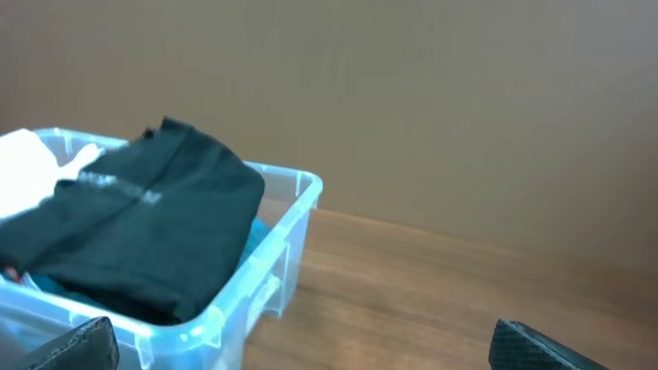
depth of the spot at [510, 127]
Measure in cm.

Roughly 55.3 centimeters.

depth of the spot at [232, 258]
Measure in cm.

Roughly 29.7 centimeters.

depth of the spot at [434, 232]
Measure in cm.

Roughly 63.2 centimeters.

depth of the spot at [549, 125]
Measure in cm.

Roughly 53.9 centimeters.

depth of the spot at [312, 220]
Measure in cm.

Roughly 63.0 centimeters.

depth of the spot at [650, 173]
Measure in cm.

Roughly 52.7 centimeters.

